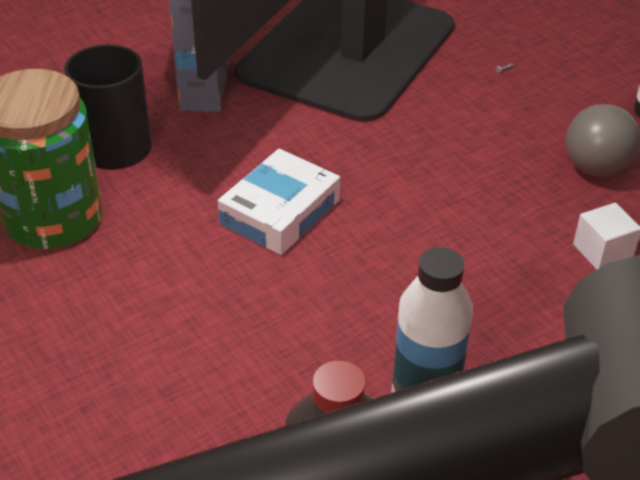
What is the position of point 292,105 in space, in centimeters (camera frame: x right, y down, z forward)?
(-2.8, -13.5, 106.5)

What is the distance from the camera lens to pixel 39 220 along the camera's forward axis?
2.885 ft

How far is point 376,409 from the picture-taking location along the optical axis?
1.200 ft

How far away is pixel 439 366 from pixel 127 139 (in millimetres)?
391

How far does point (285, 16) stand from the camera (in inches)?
46.07

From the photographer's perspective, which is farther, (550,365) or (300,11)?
(300,11)

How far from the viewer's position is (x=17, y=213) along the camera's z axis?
87.8cm

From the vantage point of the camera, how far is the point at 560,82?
1.099 m

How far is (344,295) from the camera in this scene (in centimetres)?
87.4

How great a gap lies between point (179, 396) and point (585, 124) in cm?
43.6

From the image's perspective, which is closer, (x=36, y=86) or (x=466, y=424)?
(x=466, y=424)

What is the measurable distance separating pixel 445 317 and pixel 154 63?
0.535 metres

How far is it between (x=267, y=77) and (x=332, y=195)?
198 mm

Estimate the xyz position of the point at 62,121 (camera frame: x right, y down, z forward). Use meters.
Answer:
(-0.202, -0.093, 0.833)

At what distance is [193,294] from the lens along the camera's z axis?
87.3cm

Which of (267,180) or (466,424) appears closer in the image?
(466,424)

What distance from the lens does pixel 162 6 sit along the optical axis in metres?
1.199
